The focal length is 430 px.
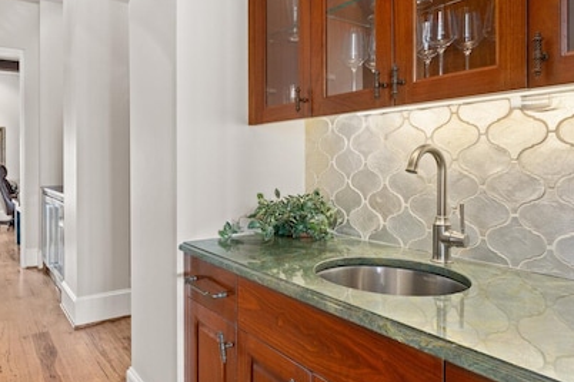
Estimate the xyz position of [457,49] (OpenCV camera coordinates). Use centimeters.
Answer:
(44, -38, 119)

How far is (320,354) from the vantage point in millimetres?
1074

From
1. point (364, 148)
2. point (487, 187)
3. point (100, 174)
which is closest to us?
point (487, 187)

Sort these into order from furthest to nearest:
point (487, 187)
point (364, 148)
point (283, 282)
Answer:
point (364, 148)
point (487, 187)
point (283, 282)

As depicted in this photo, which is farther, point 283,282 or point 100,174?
point 100,174

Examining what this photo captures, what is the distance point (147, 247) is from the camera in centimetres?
191

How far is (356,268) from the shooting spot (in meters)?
1.49

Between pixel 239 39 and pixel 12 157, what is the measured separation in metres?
8.59

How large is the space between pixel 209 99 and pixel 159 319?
0.99 m

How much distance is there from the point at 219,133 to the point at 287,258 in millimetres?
642

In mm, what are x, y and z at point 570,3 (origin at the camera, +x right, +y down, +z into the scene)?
(571, -389, 956)

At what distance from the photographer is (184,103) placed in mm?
1649

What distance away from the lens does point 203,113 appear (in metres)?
1.70

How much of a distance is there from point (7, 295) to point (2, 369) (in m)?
1.57

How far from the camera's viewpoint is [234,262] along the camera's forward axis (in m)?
1.36

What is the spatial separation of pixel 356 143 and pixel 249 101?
48 centimetres

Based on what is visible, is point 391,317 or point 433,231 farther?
point 433,231

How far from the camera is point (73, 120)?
10.3 feet

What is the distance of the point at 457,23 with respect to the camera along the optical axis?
1.20 m

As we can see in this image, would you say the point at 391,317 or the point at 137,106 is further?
the point at 137,106

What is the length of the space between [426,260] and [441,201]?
194 mm

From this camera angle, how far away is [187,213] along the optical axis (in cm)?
168

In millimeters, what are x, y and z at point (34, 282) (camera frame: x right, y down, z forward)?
(-2616, 958, 4127)
